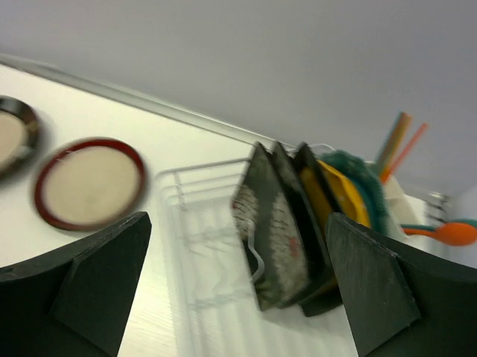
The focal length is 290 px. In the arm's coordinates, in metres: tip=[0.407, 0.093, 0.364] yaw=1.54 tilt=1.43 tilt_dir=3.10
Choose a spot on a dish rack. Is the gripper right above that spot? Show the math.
Dish rack: at (219, 321)
Spot straight below the gripper: (215, 317)
Gap right in the picture ≈ 0.006 m
Gap up in the picture ≈ -0.007 m
Picture right, in the arm's axes = (cos(yaw), sin(yaw)) = (cos(1.54), sin(1.54)) = (0.031, 1.000)
Picture up, in the arm's axes = (-sin(yaw), cos(yaw)) = (-1.000, 0.031)
Move = gap right * picture right + gap up * picture up = 0.006 * (0.031, 1.000) + (-0.007) * (-1.000, 0.031) = (0.007, 0.006) m
New position = tip + move = (0.407, 0.093) + (0.007, 0.006) = (0.414, 0.099) m
Distance to move = sqrt(0.007^2 + 0.006^2) = 0.009 m
Lined up (within 0.02 m)? 0.009 < 0.02, so yes
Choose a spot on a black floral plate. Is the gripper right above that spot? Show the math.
Black floral plate: at (262, 213)
Spot straight below the gripper: (215, 317)
Gap right in the picture ≈ 0.058 m
Gap up in the picture ≈ 0.120 m
Picture right, in the arm's axes = (cos(yaw), sin(yaw)) = (cos(1.54), sin(1.54)) = (0.031, 1.000)
Picture up, in the arm's axes = (-sin(yaw), cos(yaw)) = (-1.000, 0.031)
Move = gap right * picture right + gap up * picture up = 0.058 * (0.031, 1.000) + 0.120 * (-1.000, 0.031) = (-0.118, 0.062) m
New position = tip + move = (0.407, 0.093) + (-0.118, 0.062) = (0.289, 0.155) m
Distance to move = sqrt((-0.118)^2 + 0.062^2) = 0.133 m
Lined up (within 0.02 m)? 0.133 >= 0.02, so no
